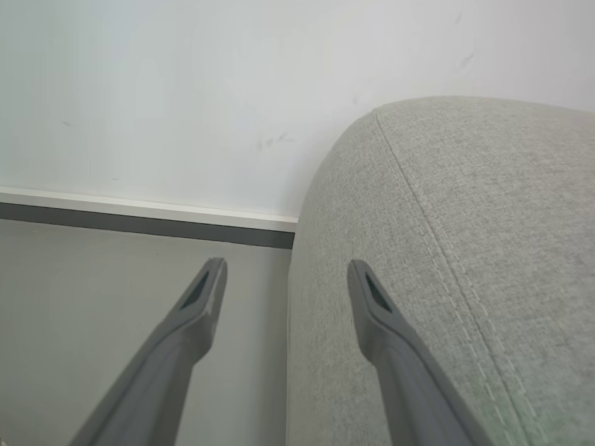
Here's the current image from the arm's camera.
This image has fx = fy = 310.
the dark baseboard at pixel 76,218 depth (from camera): 52.6 cm
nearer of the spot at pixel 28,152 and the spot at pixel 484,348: The spot at pixel 484,348
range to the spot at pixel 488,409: 8.9 cm
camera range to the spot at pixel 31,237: 49.3 cm
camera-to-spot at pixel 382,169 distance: 20.1 cm
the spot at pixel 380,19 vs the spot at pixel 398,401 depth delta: 29.0 cm
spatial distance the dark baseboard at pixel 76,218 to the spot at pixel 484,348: 62.1 cm
